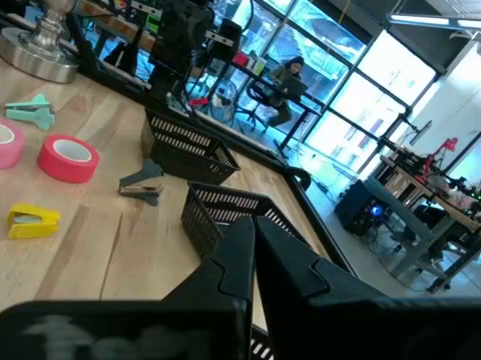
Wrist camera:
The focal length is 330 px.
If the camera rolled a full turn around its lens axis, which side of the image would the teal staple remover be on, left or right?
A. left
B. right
A
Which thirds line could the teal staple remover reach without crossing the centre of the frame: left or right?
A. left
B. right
A
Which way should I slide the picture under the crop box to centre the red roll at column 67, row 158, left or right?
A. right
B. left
A
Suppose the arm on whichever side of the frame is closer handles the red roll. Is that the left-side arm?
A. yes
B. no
A
